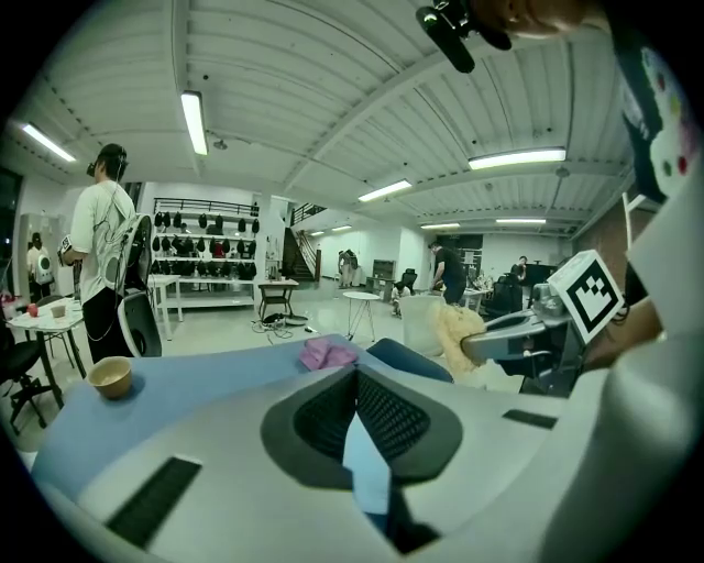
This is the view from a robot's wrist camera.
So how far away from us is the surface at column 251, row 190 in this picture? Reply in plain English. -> The depth of the surface at column 251, row 190 is 2.89 m.
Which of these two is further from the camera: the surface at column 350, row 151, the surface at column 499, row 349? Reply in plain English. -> Depth comparison of the surface at column 350, row 151 and the surface at column 499, row 349: the farther is the surface at column 350, row 151.
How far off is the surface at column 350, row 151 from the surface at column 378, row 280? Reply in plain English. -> The vector from the surface at column 378, row 280 to the surface at column 350, row 151 has a length of 3.25 m.
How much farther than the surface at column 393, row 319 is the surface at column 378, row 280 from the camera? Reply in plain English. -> In this image, the surface at column 378, row 280 is behind the surface at column 393, row 319 by roughly 1.43 m.
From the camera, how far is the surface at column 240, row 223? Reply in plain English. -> The surface at column 240, row 223 lies at roughly 2.61 m from the camera.
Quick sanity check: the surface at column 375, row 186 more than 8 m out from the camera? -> No.
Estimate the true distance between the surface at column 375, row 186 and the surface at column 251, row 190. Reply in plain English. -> As the crow flies, the surface at column 375, row 186 to the surface at column 251, row 190 is 2.60 m.
